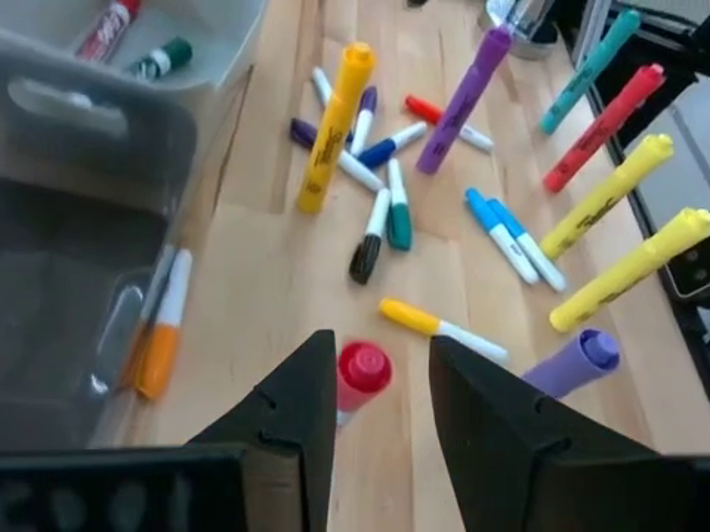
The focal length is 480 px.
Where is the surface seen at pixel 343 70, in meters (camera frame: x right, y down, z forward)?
(-0.006, -0.102, 0.249)

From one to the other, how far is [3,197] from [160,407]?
15.4 cm

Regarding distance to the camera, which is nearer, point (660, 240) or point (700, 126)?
point (660, 240)

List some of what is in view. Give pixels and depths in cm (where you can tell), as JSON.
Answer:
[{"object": "clear bin", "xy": [188, 59]}, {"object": "red-capped marker", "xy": [358, 374], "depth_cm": 14.4}]

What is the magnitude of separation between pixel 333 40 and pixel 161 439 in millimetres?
387

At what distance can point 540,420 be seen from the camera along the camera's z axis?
0.07 meters

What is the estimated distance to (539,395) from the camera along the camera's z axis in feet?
0.25

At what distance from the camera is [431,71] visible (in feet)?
1.57

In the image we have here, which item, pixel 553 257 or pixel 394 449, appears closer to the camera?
pixel 394 449

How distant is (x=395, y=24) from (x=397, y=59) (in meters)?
0.07

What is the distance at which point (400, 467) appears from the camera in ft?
0.82

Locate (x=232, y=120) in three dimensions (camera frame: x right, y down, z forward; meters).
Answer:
(-0.092, -0.110, 0.359)

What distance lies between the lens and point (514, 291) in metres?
0.35

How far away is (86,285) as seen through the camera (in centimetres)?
25.3

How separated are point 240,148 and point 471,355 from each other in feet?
0.96

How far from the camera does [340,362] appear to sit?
0.15 m

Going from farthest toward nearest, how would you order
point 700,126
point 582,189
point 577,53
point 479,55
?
point 700,126, point 577,53, point 582,189, point 479,55

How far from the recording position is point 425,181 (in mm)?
386
